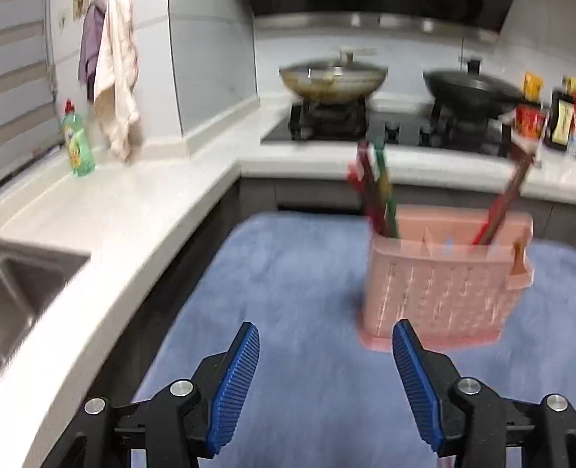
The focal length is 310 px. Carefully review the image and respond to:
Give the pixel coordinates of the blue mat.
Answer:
[283, 281]

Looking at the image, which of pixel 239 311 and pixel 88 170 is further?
pixel 88 170

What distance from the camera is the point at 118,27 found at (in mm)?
543

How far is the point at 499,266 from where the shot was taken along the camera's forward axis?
241 millimetres

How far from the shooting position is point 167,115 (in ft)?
2.243

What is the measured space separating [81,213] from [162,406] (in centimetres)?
63.7

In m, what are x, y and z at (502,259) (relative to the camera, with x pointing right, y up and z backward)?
(0.191, -0.022, -0.233)

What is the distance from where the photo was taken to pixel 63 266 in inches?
16.06

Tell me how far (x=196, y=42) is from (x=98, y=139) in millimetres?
382

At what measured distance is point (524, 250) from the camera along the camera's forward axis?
0.917ft

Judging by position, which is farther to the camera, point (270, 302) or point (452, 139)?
point (452, 139)

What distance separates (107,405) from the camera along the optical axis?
67 mm

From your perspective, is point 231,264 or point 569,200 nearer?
point 231,264

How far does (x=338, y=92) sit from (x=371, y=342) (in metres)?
0.654

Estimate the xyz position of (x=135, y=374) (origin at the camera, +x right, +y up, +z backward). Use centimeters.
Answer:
(-22.9, -20.0, -38.7)

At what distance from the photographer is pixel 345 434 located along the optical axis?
0.250m

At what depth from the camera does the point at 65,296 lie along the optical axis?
0.348 m

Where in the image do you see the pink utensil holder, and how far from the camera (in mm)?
(445, 291), 270 mm

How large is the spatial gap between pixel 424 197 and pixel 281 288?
1.404 ft
